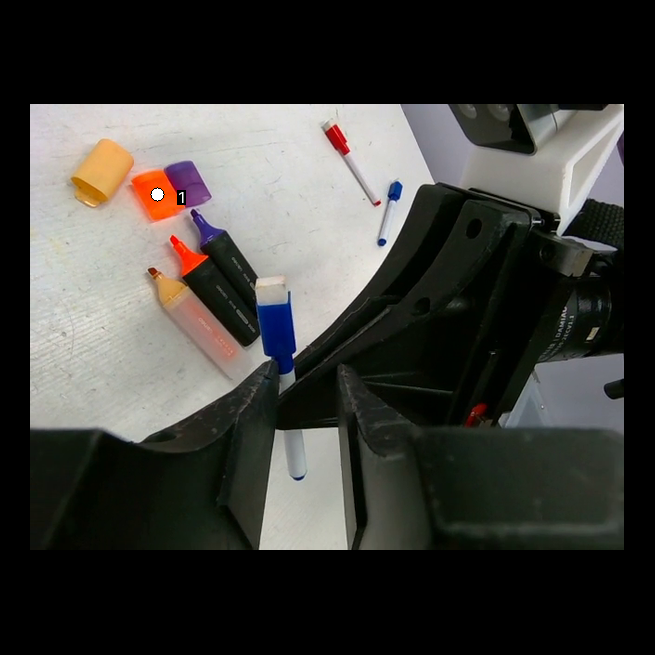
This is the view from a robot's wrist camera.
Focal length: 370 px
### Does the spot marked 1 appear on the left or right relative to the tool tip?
Pretty sure it's left.

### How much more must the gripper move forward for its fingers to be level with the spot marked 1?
Close to 16.0 cm.

